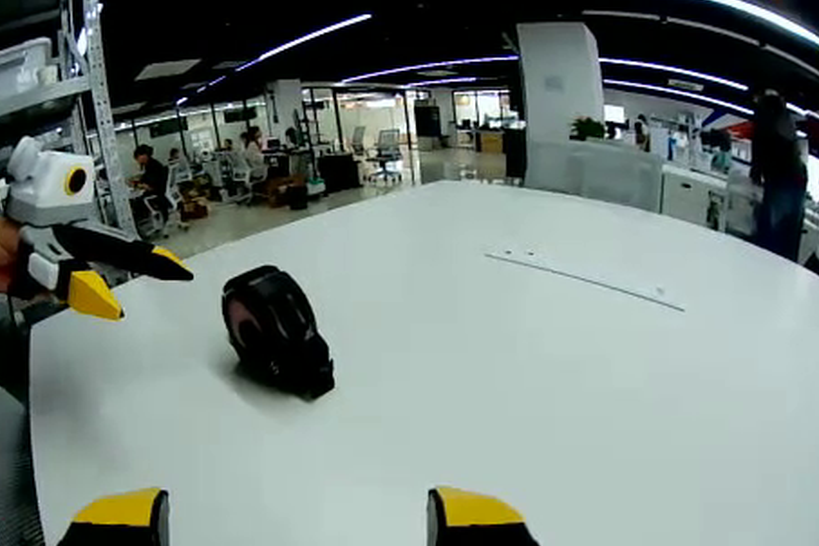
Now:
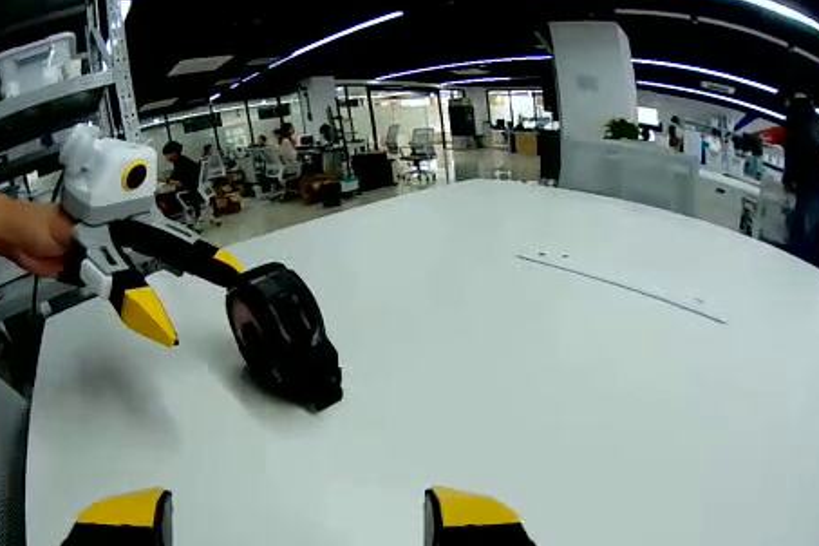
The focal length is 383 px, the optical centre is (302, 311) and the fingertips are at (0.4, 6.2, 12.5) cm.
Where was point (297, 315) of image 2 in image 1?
[293, 312]
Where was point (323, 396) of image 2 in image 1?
[317, 385]
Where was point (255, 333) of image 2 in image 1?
[254, 330]
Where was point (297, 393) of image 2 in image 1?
[293, 384]
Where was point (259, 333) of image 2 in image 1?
[258, 330]
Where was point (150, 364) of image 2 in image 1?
[147, 364]
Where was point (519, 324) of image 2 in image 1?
[494, 317]
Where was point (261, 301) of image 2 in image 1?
[259, 300]
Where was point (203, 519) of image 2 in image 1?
[201, 519]
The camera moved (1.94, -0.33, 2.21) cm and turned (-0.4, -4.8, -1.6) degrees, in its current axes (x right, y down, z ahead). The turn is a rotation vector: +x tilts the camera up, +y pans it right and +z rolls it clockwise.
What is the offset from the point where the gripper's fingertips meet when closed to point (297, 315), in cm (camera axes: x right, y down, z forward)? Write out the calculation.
Match in image 1: (293, 312)
Lens distortion: small
Without the rotation = (293, 312) rotated by (0.4, 4.8, 1.6) degrees = (325, 310)
Disparity in x = 325 − 297 = 28 px
Pixels from centre = 325 − 302 = 23 px
Depth = (focal length × move right − pixels from centre × move ahead) / disparity = (383 × 1.94 − 23 × 2.21) / 28 = (743.02 − 50.83) / 28 = 692.19 / 28 = 24.7 cm
Right of the camera = (x − centre x) × depth / focal length = (297 − 302) × 24.7 / 383 = -0.3 cm
Down from the camera = (y − centre y) × depth / focal length = (315 − 311) × 24.7 / 383 = 0.3 cm
Offset = (right, down, depth) − fingertips = (-0.3, 0.3, 24.7) − (0.4, 6.2, 12.5) = (-0.7, -5.9, 12.2) cm
If I closed now, would that point be between the fingertips? no
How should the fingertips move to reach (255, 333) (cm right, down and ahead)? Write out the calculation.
Match in image 1: (254, 330)
Lens distortion: small
Without the rotation = (254, 330) rotated by (0.4, 4.8, 1.6) degrees = (286, 326)
Disparity in x = 286 − 255 = 31 px
Pixels from centre = 286 − 302 = -16 px
Depth = (focal length × move right − pixels from centre × move ahead) / disparity = (383 × 1.94 − (-16) × 2.21) / 31 = (743.02 − (-35.36)) / 31 = 778.38 / 31 = 25.1 cm
Right of the camera = (x − centre x) × depth / focal length = (255 − 302) × 25.1 / 383 = -3.1 cm
Down from the camera = (y − centre y) × depth / focal length = (333 − 311) × 25.1 / 383 = 1.4 cm
Offset = (right, down, depth) − fingertips = (-3.1, 1.4, 25.1) − (0.4, 6.2, 12.5) = (-3.5, -4.8, 12.6) cm
If I closed now, would that point be between the fingertips? no
